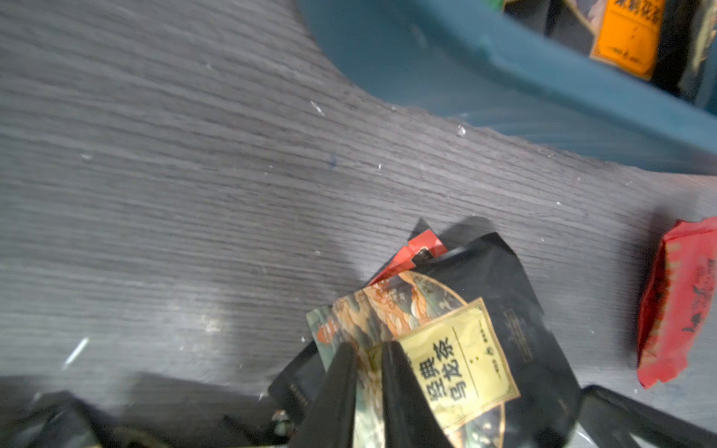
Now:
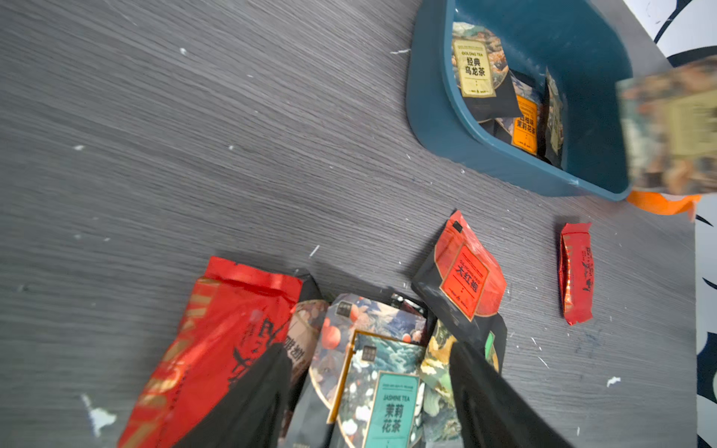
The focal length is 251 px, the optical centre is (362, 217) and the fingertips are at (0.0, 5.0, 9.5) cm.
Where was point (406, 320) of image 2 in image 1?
out of view
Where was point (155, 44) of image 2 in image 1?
out of view
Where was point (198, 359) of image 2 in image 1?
out of view
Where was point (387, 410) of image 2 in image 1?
out of view
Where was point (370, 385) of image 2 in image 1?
out of view
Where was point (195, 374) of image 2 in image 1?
out of view
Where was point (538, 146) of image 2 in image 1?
[659, 56]
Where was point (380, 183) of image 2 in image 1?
[240, 182]
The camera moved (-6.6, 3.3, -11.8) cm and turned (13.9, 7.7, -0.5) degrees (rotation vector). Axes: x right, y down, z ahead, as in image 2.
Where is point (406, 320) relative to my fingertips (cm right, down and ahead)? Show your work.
In image 1: out of view, so can't triangulate
Depth by eye: about 17.7 cm
Right of the camera: about 3.1 cm
Down from the camera: about 6.9 cm
Offset = (right, down, depth) - fingertips = (3.1, 6.9, 17.7) - (0.0, 5.0, 9.5) = (3.1, 1.9, 8.2) cm
Between the fingers? no
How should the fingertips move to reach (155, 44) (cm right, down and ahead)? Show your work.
In image 1: out of view, so can't triangulate
Depth by eye: about 14.3 cm
Right of the camera: about -11.9 cm
Down from the camera: about -9.2 cm
Offset = (right, down, depth) - fingertips = (-11.9, -9.2, 14.3) - (0.0, 5.0, 9.5) = (-11.9, -14.2, 4.8) cm
Between the fingers? no
